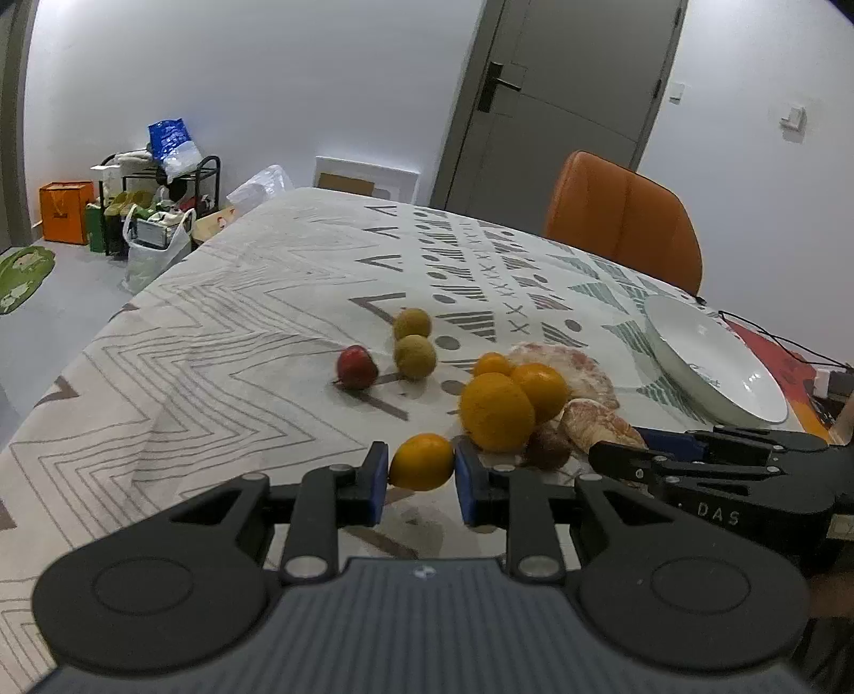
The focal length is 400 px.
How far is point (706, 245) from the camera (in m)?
1.100
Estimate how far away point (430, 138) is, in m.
1.504
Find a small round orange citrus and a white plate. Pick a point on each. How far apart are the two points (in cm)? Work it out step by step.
Small round orange citrus: pixel (544, 386), depth ≈ 22.4 cm
White plate: pixel (707, 360), depth ≈ 37.7 cm
Gap across the image ≈ 26.1 cm
Depth gap = 37.7 − 22.4 = 15.3 cm
Distance = √(gap across the image² + depth gap²) = √(26.1² + 15.3²) = 30.3 cm
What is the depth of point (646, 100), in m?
1.326
